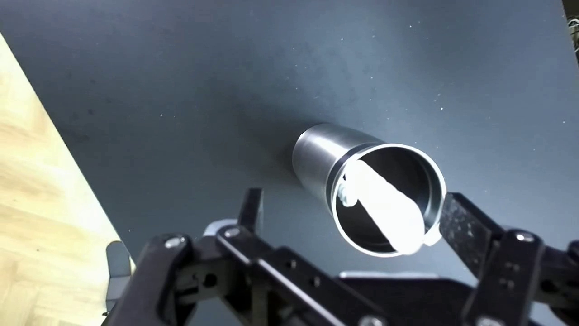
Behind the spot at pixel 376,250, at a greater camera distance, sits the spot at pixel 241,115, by 19.7 cm.
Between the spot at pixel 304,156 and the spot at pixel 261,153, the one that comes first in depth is the spot at pixel 304,156.
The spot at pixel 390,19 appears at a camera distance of 44.1 cm.
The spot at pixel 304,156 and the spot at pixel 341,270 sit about 21.6 cm from each other.
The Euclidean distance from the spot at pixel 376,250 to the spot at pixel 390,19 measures 32.9 cm.
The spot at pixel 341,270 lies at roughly 49.8 cm from the camera.
